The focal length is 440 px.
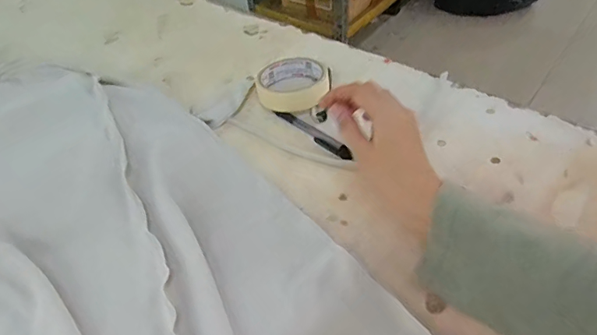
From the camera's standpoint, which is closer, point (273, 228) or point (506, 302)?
point (506, 302)

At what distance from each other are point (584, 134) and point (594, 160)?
3.7 centimetres

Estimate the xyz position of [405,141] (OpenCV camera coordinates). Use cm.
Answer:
(9.1, -2.2, 37.5)

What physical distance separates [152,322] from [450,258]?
252mm

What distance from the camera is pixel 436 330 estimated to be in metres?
0.353

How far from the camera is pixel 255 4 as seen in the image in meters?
1.756

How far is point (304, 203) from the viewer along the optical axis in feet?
1.459

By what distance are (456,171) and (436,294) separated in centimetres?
14.7

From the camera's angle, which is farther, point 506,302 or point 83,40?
point 83,40

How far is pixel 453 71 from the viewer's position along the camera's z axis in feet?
7.400

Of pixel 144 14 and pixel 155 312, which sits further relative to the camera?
pixel 144 14

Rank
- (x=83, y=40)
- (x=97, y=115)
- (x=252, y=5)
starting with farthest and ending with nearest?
(x=252, y=5)
(x=83, y=40)
(x=97, y=115)

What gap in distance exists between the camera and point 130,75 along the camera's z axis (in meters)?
0.600

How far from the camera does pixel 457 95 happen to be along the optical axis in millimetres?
524

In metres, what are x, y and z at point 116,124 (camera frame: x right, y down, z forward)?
(-0.200, -0.047, 0.484)

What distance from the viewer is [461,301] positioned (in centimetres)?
35.4

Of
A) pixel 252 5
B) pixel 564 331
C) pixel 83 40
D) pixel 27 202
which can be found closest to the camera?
pixel 564 331

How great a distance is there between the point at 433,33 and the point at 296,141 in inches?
71.93

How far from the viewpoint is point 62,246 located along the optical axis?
0.415 metres

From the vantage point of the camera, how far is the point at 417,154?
14.81 inches

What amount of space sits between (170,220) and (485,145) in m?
0.333

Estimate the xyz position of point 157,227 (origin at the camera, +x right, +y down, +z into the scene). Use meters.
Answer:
(-0.134, 0.057, 0.420)

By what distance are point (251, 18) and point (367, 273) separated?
18.31 inches
